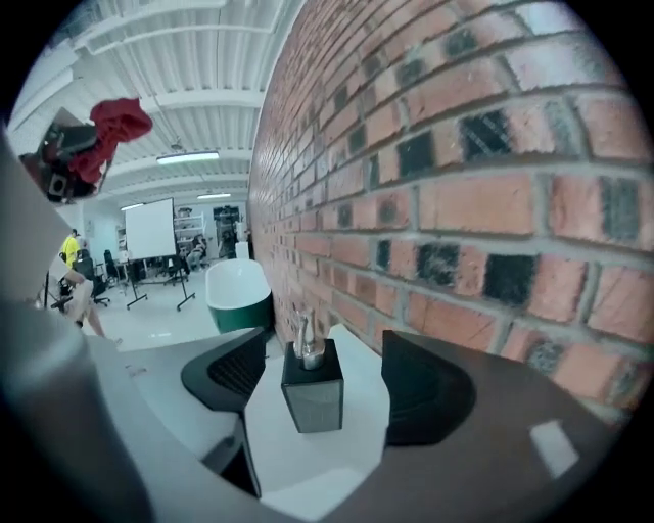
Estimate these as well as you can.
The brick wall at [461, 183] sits 11 centimeters from the camera.
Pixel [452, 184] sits 12 centimeters from the camera.
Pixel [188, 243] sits 382 centimeters from the camera.
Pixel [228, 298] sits 141 centimeters from the camera.
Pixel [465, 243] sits 12 centimeters from the camera.
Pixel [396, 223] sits 19 centimeters from the camera.
